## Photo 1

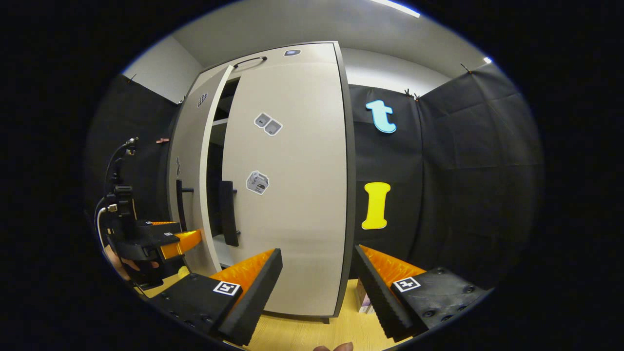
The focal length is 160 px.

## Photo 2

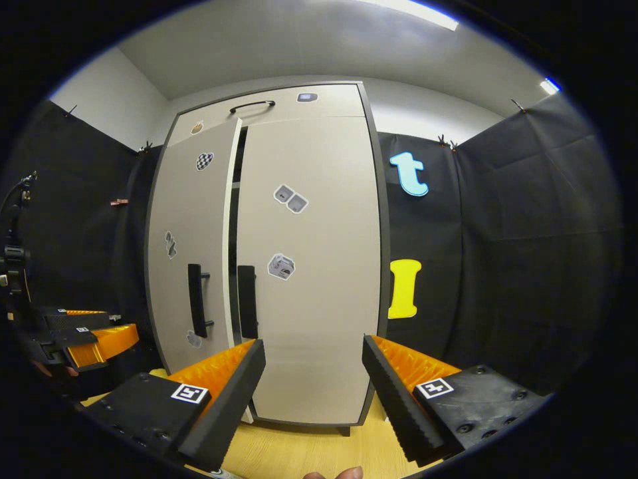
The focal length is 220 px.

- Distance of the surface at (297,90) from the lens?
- roughly 40.4 cm
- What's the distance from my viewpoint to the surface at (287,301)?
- roughly 32.2 cm
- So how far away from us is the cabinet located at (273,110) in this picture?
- roughly 39.7 cm
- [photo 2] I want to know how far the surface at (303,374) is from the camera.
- roughly 31.4 cm
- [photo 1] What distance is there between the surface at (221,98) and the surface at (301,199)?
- roughly 51.5 cm
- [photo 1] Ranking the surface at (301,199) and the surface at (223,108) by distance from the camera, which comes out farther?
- the surface at (223,108)
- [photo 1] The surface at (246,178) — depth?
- roughly 27.1 cm
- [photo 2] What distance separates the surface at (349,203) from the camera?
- roughly 34.0 cm
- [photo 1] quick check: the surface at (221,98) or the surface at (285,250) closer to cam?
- the surface at (285,250)
